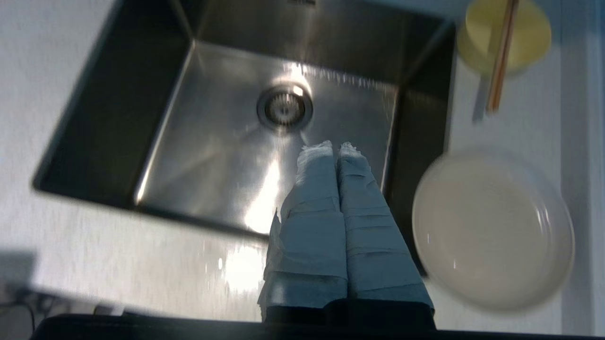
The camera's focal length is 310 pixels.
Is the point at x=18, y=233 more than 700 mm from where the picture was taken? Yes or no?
no
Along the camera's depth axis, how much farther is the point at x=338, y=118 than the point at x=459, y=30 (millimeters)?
174
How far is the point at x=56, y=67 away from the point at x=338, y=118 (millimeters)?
469
